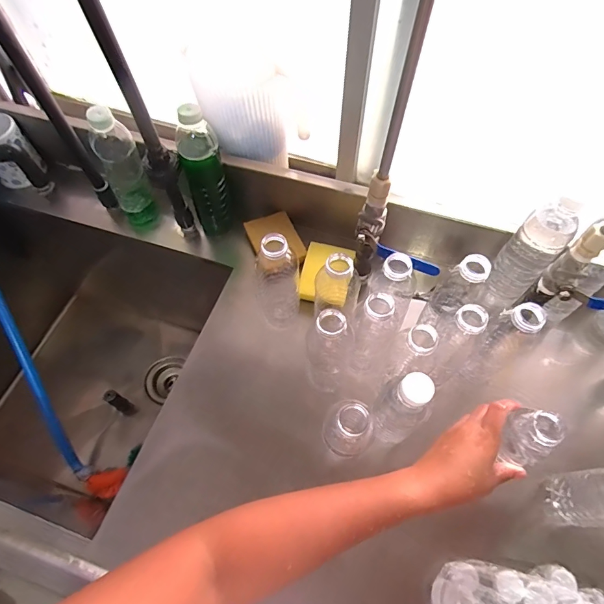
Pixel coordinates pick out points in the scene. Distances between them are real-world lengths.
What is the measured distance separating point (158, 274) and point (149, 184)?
0.551 m

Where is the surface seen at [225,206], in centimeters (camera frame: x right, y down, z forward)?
(-12.6, -15.6, 66.2)

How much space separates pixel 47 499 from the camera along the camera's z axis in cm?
74.7

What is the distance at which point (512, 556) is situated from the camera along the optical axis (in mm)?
458

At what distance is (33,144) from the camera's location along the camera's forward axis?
2.507 feet

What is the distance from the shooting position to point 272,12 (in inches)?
25.96

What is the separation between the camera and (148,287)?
1181 millimetres

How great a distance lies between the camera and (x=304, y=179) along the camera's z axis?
697 mm

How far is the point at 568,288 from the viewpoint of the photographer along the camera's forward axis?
1.562ft

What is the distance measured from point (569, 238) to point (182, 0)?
0.572 m

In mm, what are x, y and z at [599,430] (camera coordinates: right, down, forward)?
(419, 183, 538)

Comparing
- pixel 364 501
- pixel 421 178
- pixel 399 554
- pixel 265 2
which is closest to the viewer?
pixel 364 501

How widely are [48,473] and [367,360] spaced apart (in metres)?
0.892

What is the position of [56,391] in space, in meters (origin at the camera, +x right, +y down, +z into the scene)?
(-0.581, 0.215, 0.921)

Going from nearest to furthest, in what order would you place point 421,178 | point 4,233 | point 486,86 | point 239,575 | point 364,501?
point 239,575
point 364,501
point 486,86
point 421,178
point 4,233

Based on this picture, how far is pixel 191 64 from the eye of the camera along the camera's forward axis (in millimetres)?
577

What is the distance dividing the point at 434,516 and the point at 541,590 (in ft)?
0.422

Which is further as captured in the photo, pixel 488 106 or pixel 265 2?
pixel 265 2

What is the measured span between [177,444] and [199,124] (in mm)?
440

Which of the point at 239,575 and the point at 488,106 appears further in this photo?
the point at 488,106

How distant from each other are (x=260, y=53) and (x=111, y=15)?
0.311 m

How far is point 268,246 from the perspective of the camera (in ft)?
1.609

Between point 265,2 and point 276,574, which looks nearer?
point 276,574
